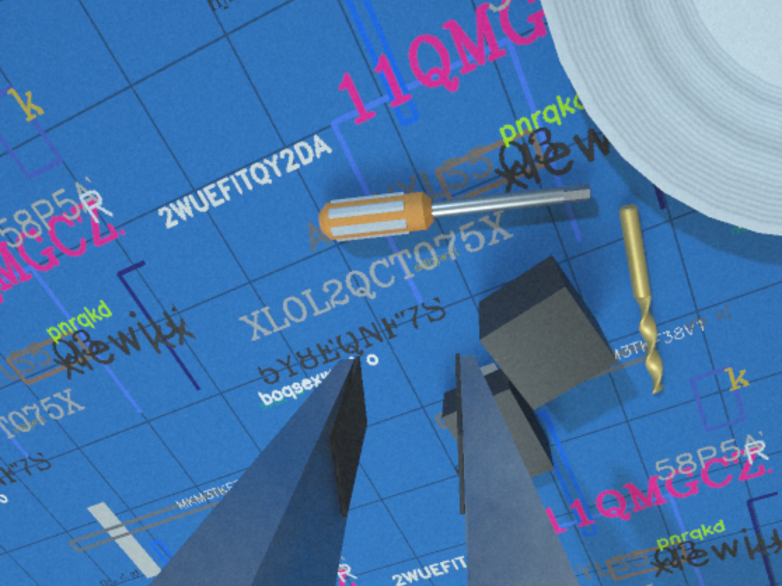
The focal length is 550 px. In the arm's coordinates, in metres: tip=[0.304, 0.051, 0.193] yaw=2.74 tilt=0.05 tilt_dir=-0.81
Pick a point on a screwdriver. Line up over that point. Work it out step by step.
Screwdriver: pixel (423, 210)
Where the gripper would land: (441, 236)
Offset right in the picture ≈ -0.005 m
Offset up in the picture ≈ 0.014 m
Picture right, in the arm's axes = (cos(yaw), sin(yaw)) = (cos(2.74), sin(2.74)) = (-0.920, 0.391)
Picture up, in the arm's axes = (-sin(yaw), cos(yaw)) = (-0.391, -0.920)
Move = offset right × picture right + offset up × picture up = -0.005 × (-0.920, 0.391) + 0.014 × (-0.391, -0.920) = (-0.001, -0.015) m
New position = tip + move = (0.304, 0.051) + (-0.001, -0.015) = (0.303, 0.036) m
Length of the move = √((-0.001)² + (-0.015)²) = 0.015 m
Lined up to begin with (within 0.02 m)? 0.015 < 0.02, so yes
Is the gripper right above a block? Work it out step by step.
Block: pixel (543, 334)
Where the gripper would land: (441, 236)
Offset right in the picture ≈ 0.038 m
Offset up in the picture ≈ -0.026 m
Picture right, in the arm's axes = (cos(yaw), sin(yaw)) = (cos(2.74), sin(2.74)) = (-0.920, 0.391)
Picture up, in the arm's axes = (-sin(yaw), cos(yaw)) = (-0.391, -0.920)
Move = offset right × picture right + offset up × picture up = 0.038 × (-0.920, 0.391) + (-0.026) × (-0.391, -0.920) = (-0.025, 0.039) m
New position = tip + move = (0.304, 0.051) + (-0.025, 0.039) = (0.279, 0.090) m
Length of the move = √((-0.025)² + 0.039²) = 0.046 m
Lined up (within 0.02 m)? 0.046 ≥ 0.02, so no
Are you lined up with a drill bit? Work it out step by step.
Drill bit: pixel (641, 289)
Where the gripper would land: (441, 236)
Offset right in the picture ≈ 0.081 m
Offset up in the picture ≈ -0.021 m
Picture right, in the arm's axes = (cos(yaw), sin(yaw)) = (cos(2.74), sin(2.74)) = (-0.920, 0.391)
Picture up, in the arm's axes = (-sin(yaw), cos(yaw)) = (-0.391, -0.920)
Move = offset right × picture right + offset up × picture up = 0.081 × (-0.920, 0.391) + (-0.021) × (-0.391, -0.920) = (-0.066, 0.051) m
New position = tip + move = (0.304, 0.051) + (-0.066, 0.051) = (0.238, 0.102) m
Length of the move = √((-0.066)² + 0.051²) = 0.083 m
Lined up (within 0.02 m)? 0.083 ≥ 0.02, so no
